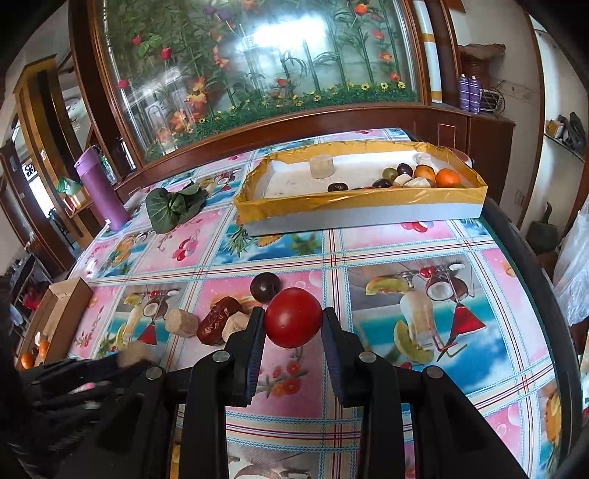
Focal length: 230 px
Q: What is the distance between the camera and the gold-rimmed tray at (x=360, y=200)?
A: 20.8 cm
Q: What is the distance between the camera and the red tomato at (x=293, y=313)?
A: 10.8 cm
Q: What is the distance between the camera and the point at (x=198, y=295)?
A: 21.8 cm
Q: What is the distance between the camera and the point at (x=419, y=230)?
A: 21.4 cm
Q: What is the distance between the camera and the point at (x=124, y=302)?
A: 23.8 cm
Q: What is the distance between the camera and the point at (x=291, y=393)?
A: 13.3 cm
